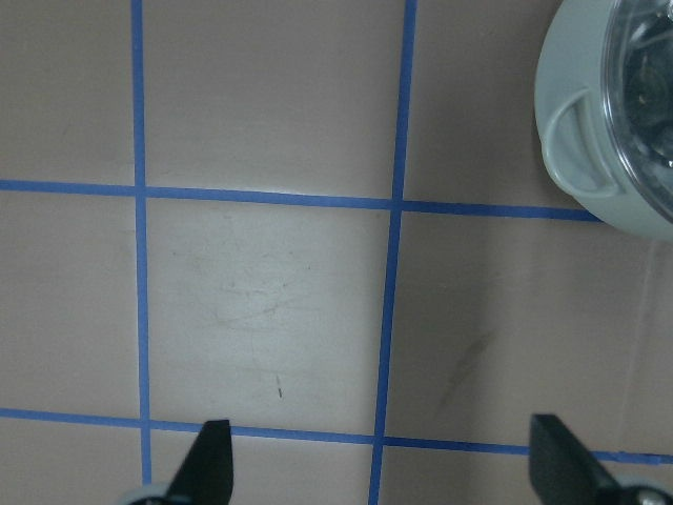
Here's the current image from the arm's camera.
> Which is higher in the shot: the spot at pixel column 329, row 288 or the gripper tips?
the spot at pixel column 329, row 288
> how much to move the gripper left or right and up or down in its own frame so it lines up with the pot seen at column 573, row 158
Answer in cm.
15 to the right / 10 up
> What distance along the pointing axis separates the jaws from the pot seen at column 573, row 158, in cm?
19
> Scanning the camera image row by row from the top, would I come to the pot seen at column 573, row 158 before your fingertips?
yes
